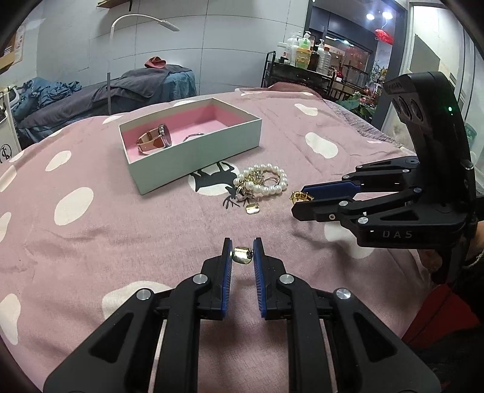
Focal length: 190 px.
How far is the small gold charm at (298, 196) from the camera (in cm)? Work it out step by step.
Actual span ≈ 2.0 cm
Edges: (289, 198), (309, 194)
Apparent span = √((309 − 289)² + (198 − 194)²) = 20 px
Distance from the camera = focal length × actual span / apparent span = 190 × 2.0 / 20 = 19.0 cm
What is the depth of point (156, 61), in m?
0.711
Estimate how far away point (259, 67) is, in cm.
116.3
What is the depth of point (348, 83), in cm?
341.4
